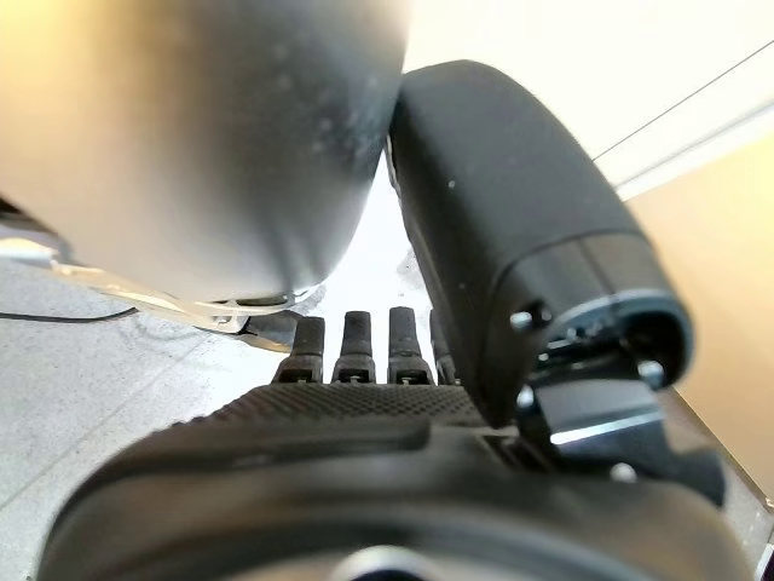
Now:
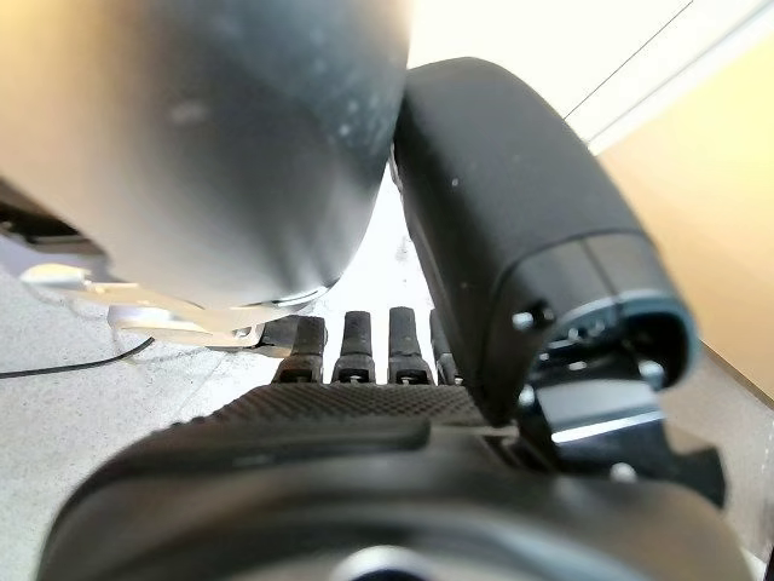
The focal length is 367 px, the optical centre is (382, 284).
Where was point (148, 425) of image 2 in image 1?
[118, 390]
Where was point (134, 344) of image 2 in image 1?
[123, 308]
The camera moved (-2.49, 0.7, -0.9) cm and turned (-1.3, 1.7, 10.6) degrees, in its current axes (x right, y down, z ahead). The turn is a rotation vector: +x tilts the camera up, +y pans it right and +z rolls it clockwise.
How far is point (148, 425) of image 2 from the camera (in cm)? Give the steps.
Match in image 1: (118, 390)
Lens distortion: small
Corrected for the turn = (118, 390) rotated by (1.3, -1.7, -10.6) degrees = (127, 431)
Parallax in x = 127 - 148 = -21 px
Pixels from centre = 127 - 382 = -255 px
Depth = (focal length * move right - pixels from centre * move ahead) / parallax = (367 * (-2.49) - (-255) * (-0.9)) / (-21) = (-913.83 - 229.5) / (-21) = -1143.33 / (-21) = 54.4 cm
